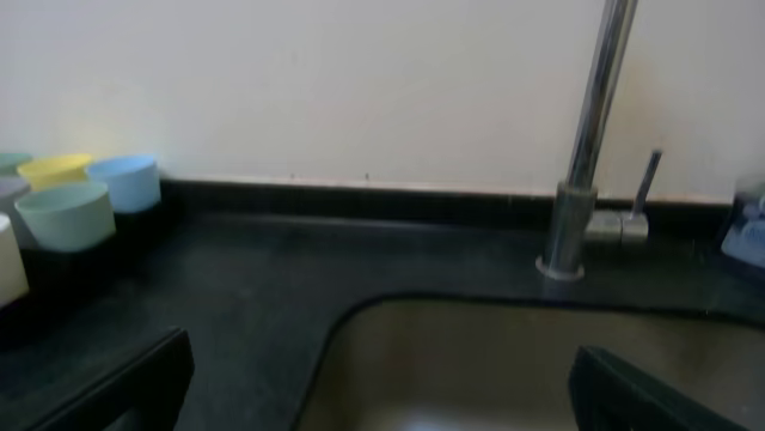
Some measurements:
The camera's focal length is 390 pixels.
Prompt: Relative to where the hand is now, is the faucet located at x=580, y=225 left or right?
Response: right

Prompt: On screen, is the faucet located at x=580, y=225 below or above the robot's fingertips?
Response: above

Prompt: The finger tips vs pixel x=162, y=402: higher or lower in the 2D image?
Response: higher

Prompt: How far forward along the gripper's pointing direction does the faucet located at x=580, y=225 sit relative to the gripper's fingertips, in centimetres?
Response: approximately 26.9 cm

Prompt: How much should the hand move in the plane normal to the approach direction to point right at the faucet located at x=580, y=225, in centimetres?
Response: 19.1 cm right, 11.1 cm down

